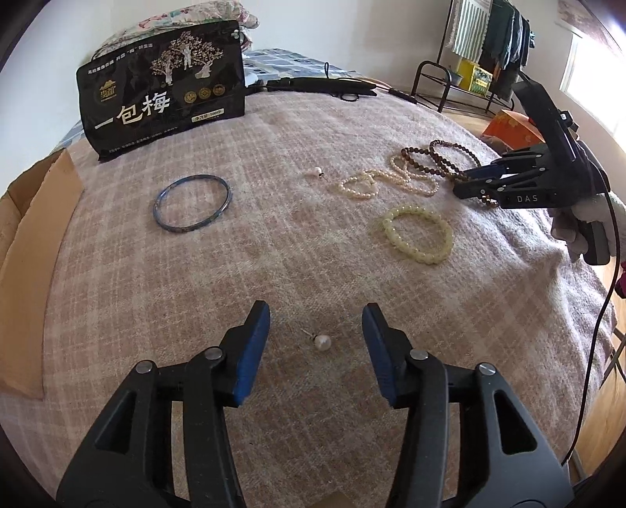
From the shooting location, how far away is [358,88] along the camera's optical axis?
0.391 meters

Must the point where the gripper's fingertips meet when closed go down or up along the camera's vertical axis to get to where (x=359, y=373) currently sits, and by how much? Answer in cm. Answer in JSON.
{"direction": "down", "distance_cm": 3.2}

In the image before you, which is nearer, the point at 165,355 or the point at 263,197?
the point at 165,355

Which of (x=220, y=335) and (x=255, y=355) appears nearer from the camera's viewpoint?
(x=255, y=355)

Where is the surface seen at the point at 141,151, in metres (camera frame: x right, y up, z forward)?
(-0.225, 0.125, 0.236)

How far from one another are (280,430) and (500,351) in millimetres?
150

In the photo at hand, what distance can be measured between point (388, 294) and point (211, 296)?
0.354 ft

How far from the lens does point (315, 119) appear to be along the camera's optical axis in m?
0.297

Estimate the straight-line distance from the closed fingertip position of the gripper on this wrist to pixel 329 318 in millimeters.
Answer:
10

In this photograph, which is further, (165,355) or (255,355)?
(165,355)

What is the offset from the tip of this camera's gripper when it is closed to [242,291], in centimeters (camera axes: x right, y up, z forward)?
(-4.2, 0.8, 0.6)

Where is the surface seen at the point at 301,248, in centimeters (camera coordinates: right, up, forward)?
(-0.9, -0.1, 16.0)

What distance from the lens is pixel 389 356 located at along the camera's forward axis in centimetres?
7.4

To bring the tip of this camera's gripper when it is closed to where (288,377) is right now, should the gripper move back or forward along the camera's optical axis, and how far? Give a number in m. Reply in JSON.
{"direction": "back", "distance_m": 0.021}

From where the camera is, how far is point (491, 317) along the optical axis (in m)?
0.135

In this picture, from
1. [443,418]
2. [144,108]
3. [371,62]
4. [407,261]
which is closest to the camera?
[443,418]

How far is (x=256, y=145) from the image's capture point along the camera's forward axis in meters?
0.240

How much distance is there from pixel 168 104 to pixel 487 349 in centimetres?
41.5

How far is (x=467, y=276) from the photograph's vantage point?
0.513 ft

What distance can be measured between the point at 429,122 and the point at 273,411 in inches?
17.68

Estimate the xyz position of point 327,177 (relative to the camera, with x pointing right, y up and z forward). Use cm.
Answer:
(1.2, 6.2, 21.2)

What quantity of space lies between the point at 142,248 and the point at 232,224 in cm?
7.4

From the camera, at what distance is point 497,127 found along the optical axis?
107.7 cm

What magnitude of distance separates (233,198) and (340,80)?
366 mm

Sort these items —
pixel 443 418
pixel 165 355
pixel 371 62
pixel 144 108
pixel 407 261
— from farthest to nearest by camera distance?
pixel 371 62
pixel 144 108
pixel 407 261
pixel 165 355
pixel 443 418

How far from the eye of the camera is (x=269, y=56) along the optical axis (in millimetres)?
862

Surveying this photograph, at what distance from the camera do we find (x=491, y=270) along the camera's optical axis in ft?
0.531
